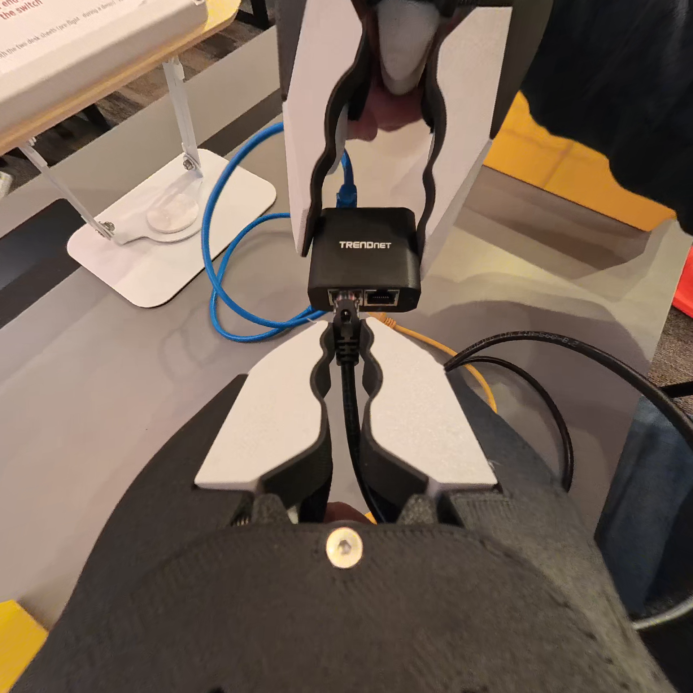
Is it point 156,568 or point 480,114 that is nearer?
point 156,568

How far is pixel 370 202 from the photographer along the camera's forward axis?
0.377 metres

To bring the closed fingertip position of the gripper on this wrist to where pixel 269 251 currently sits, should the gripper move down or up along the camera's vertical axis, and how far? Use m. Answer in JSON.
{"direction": "up", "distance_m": 0.104}

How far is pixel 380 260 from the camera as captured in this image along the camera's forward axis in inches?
5.34

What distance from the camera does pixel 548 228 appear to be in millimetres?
356

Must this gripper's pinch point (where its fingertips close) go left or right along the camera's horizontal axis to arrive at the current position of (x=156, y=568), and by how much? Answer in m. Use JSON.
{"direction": "left", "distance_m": 0.031}

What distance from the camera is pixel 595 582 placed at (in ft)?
0.158

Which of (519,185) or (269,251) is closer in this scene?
(269,251)

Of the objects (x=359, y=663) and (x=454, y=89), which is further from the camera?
(x=454, y=89)

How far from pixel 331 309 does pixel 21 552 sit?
0.328m

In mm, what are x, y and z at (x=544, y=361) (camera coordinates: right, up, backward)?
(199, -15, -291)

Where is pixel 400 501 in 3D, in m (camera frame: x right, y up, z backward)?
(0.013, -0.038, -0.071)

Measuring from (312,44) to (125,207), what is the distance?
14.78 inches

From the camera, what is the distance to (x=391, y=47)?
0.133 metres

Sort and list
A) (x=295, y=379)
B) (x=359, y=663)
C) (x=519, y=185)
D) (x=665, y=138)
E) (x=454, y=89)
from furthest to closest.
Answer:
(x=519, y=185) > (x=665, y=138) > (x=454, y=89) > (x=295, y=379) > (x=359, y=663)

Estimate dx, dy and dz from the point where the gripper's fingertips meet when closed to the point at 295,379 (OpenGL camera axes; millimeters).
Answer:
(-16, -21, 52)

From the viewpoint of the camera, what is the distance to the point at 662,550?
0.239 meters

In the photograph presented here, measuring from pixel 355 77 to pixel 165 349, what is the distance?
0.942 feet

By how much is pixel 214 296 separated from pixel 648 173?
378mm

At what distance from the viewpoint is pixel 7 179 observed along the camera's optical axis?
48.03 inches

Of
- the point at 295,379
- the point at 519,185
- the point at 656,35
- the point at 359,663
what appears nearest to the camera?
the point at 359,663

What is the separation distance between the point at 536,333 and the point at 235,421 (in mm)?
189

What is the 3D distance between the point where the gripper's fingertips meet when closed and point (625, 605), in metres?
0.320

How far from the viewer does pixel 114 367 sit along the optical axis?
0.294m

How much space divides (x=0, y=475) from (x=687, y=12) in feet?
1.839

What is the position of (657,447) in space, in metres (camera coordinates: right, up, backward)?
(0.299, -0.097, -0.280)

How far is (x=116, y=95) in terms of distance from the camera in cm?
163.9
